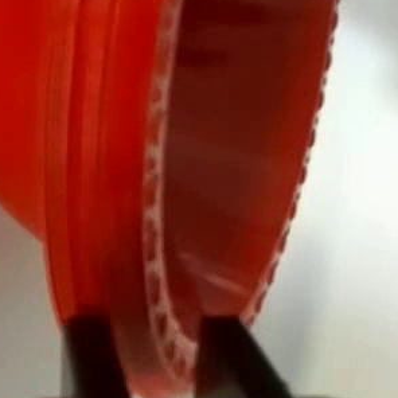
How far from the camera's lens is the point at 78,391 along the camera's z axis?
0.464 ft

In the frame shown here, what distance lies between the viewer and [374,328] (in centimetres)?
44.4

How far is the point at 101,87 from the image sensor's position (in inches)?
6.30

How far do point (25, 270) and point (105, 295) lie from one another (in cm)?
9.3

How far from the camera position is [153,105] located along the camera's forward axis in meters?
0.162

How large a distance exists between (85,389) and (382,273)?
0.319 metres

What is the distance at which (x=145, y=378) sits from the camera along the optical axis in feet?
0.603

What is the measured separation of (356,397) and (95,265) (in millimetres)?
297

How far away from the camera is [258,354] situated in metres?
0.155

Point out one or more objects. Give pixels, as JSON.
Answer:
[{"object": "red bowl", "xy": [22, 20]}]

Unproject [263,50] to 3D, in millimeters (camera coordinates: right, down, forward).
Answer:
(15, -38, 265)

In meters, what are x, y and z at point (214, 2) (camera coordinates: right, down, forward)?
(0.003, -0.049, 0.258)

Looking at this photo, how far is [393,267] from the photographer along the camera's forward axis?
0.444 m

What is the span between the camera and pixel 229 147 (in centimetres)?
26.6
